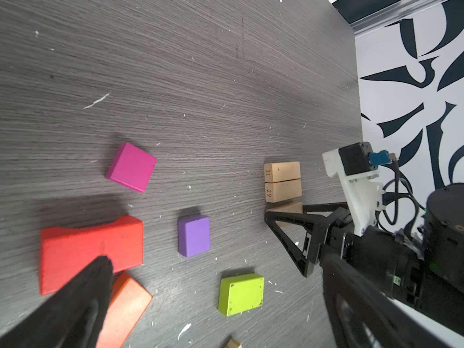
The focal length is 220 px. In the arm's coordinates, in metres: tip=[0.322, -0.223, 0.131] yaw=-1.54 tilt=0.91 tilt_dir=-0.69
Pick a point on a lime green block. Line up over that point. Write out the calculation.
Lime green block: pixel (240, 289)
Going straight down, the gripper lands at: (134, 235)
Gap right in the image: about 0.130 m
Gap up in the image: about -0.075 m
Image right, in the arm's axes = (cos(yaw), sin(yaw)) = (cos(-1.54), sin(-1.54)) = (0.031, -1.000)
Image up, in the arm's axes = (-sin(yaw), cos(yaw)) = (1.000, 0.031)
Move = gap right * image right + gap up * image up = 0.130 * (0.031, -1.000) + (-0.075) * (1.000, 0.031) = (-0.071, -0.132) m
New position = tip + move = (0.322, -0.223) + (-0.071, -0.132) = (0.251, -0.355) m
Length of the move = sqrt((-0.071)^2 + (-0.132)^2) = 0.150 m
Already lined up (within 0.02 m)? 0.150 >= 0.02, so no
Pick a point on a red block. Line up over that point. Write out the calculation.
Red block: pixel (71, 247)
Going straight down, the gripper lands at: (134, 235)
Gap right in the image: about -0.039 m
Gap up in the image: about -0.002 m
Image right, in the arm's axes = (cos(yaw), sin(yaw)) = (cos(-1.54), sin(-1.54)) = (0.031, -1.000)
Image up, in the arm's axes = (-sin(yaw), cos(yaw)) = (1.000, 0.031)
Move = gap right * image right + gap up * image up = -0.039 * (0.031, -1.000) + (-0.002) * (1.000, 0.031) = (-0.003, 0.039) m
New position = tip + move = (0.322, -0.223) + (-0.003, 0.039) = (0.319, -0.184) m
Length of the move = sqrt((-0.003)^2 + 0.039^2) = 0.039 m
Already lined up (within 0.02 m)? 0.039 >= 0.02, so no
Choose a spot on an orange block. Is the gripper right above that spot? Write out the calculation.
Orange block: pixel (132, 298)
Going straight down, the gripper lands at: (134, 235)
Gap right in the image: about 0.007 m
Gap up in the image: about -0.047 m
Image right, in the arm's axes = (cos(yaw), sin(yaw)) = (cos(-1.54), sin(-1.54)) = (0.031, -1.000)
Image up, in the arm's axes = (-sin(yaw), cos(yaw)) = (1.000, 0.031)
Move = gap right * image right + gap up * image up = 0.007 * (0.031, -1.000) + (-0.047) * (1.000, 0.031) = (-0.047, -0.008) m
New position = tip + move = (0.322, -0.223) + (-0.047, -0.008) = (0.275, -0.231) m
Length of the move = sqrt((-0.047)^2 + (-0.008)^2) = 0.048 m
Lined up (within 0.02 m)? 0.048 >= 0.02, so no
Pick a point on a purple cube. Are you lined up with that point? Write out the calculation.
Purple cube: pixel (194, 235)
Going straight down, the gripper lands at: (134, 235)
Gap right in the image: about 0.066 m
Gap up in the image: about -0.012 m
Image right, in the arm's axes = (cos(yaw), sin(yaw)) = (cos(-1.54), sin(-1.54)) = (0.031, -1.000)
Image up, in the arm's axes = (-sin(yaw), cos(yaw)) = (1.000, 0.031)
Move = gap right * image right + gap up * image up = 0.066 * (0.031, -1.000) + (-0.012) * (1.000, 0.031) = (-0.010, -0.066) m
New position = tip + move = (0.322, -0.223) + (-0.010, -0.066) = (0.312, -0.289) m
Length of the move = sqrt((-0.010)^2 + (-0.066)^2) = 0.067 m
Lined up (within 0.02 m)? 0.067 >= 0.02, so no
